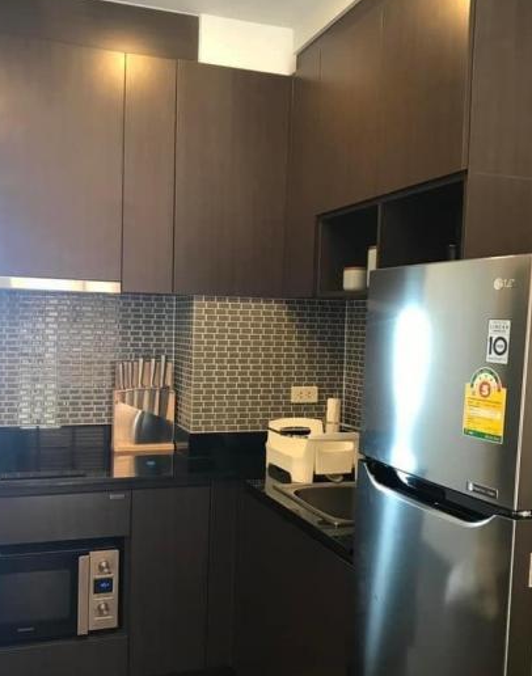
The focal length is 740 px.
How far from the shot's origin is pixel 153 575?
2.68 metres

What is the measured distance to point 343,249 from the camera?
284cm

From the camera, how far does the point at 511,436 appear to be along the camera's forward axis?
1.33 m

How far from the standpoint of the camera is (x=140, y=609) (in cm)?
267

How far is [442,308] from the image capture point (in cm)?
153

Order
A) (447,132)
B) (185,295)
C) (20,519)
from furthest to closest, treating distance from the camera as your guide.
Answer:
(185,295) > (20,519) > (447,132)

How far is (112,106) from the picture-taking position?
9.17 ft

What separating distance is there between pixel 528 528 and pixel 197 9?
7.96 feet

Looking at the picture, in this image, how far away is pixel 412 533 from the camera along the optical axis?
1585mm

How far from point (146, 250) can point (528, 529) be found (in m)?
1.92

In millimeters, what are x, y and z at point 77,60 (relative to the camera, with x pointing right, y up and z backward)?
(-695, 1022, -2746)

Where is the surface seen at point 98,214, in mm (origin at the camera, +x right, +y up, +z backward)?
(-633, 468, -2791)

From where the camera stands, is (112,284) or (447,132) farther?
(112,284)

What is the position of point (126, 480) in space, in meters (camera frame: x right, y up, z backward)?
(-0.50, -0.51, -2.62)

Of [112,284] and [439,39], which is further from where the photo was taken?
[112,284]

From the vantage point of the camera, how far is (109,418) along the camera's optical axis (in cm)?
324

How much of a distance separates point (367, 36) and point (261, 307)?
3.84ft

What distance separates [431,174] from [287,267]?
1067 millimetres

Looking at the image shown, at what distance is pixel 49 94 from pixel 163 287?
2.67ft

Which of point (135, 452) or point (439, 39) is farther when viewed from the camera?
point (135, 452)

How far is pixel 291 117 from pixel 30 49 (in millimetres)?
1017

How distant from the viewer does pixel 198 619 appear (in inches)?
108

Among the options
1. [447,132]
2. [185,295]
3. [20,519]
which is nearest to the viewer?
[447,132]
